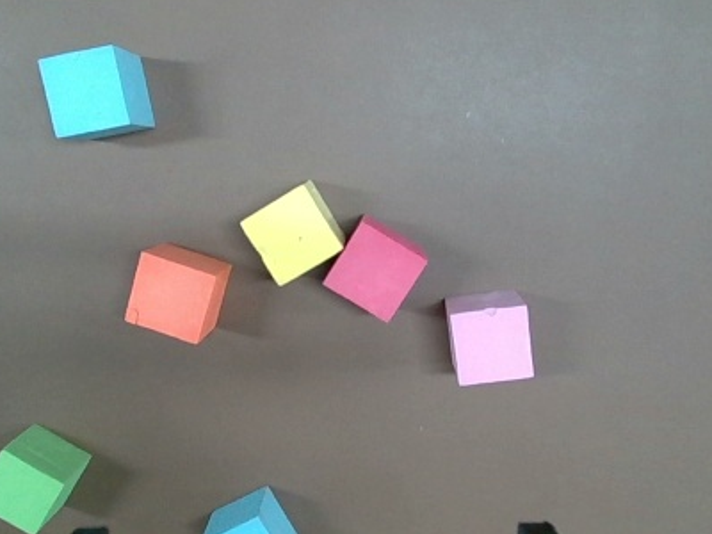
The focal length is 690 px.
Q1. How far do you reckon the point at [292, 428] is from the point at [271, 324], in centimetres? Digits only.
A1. 9.7

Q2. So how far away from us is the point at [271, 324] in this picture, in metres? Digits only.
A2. 0.604

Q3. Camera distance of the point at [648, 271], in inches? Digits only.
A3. 22.9

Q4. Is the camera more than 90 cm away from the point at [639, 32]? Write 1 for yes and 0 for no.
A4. 0

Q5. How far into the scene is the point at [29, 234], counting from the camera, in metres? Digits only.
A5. 0.600

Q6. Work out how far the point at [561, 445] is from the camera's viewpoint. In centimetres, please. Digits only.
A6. 61.0

